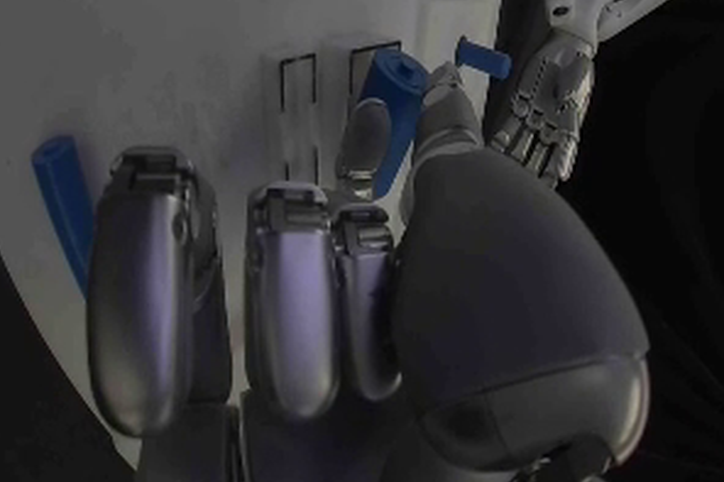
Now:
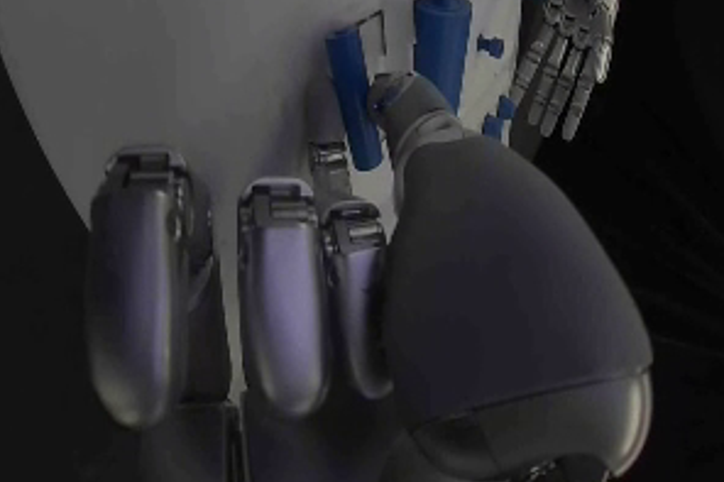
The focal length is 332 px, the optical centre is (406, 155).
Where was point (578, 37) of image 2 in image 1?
[544, 133]
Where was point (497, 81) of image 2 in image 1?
hidden
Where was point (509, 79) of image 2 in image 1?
hidden
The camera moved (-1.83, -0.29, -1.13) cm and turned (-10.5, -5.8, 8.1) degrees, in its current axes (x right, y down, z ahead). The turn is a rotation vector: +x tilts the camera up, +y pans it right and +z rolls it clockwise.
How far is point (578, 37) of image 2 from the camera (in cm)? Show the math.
Match in image 1: (544, 133)
Lens distortion: too large to triangulate
Estimated depth ≈ 32.8 cm
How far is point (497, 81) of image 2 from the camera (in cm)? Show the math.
Match in image 1: hidden, so can't triangulate
Estimated depth ≈ 35.1 cm
